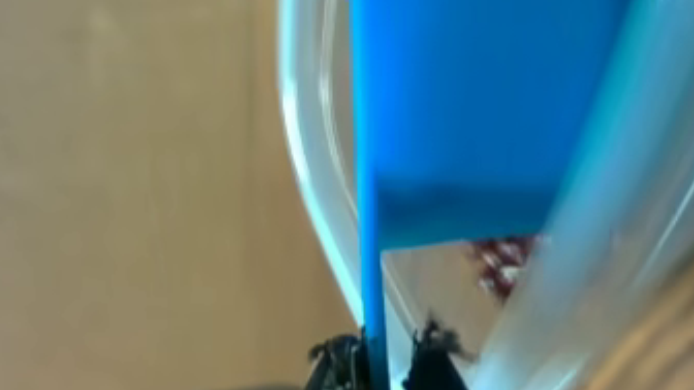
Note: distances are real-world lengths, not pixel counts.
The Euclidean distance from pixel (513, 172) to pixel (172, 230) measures 594 millimeters.
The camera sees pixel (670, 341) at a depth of 173 millimeters.
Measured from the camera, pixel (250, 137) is 550 millimeters away.
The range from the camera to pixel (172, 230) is 664 millimeters.
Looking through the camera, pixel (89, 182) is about 584 millimeters away.
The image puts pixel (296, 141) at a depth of 192 millimeters.
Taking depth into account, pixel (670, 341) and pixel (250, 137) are 419 millimeters apart.
